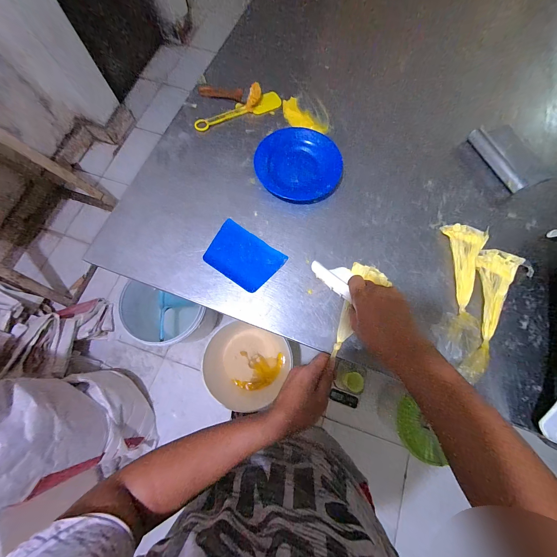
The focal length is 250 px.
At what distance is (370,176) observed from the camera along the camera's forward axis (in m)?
0.494

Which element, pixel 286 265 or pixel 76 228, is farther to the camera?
pixel 76 228

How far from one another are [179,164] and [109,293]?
1083 mm

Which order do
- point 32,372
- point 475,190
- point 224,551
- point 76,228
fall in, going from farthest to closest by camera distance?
point 76,228, point 32,372, point 475,190, point 224,551

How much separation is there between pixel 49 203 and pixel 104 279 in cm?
58.7

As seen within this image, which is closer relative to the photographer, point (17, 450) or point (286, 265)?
point (286, 265)

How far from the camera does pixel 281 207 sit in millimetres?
474

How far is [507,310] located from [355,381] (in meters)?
0.812

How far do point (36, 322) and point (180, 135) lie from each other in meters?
1.046

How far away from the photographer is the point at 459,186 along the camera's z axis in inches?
19.57

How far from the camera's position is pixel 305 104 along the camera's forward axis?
55.2cm

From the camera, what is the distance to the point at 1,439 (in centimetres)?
57.1

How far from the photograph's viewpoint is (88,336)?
1109mm

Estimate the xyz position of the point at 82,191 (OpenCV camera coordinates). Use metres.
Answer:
(-1.032, -0.459, 1.312)

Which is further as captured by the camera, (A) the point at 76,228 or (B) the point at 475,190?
(A) the point at 76,228

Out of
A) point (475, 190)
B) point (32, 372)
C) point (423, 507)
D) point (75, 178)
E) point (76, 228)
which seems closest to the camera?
point (475, 190)

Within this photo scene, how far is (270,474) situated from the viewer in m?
0.294

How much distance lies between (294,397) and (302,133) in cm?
47.3

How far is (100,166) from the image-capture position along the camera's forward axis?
1599 mm

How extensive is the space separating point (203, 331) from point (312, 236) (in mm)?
933

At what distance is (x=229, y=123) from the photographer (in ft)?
1.721

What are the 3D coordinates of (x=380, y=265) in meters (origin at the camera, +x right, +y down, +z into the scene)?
(0.182, -0.022, 0.441)

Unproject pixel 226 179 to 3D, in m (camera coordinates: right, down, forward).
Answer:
(-0.103, -0.196, 0.494)
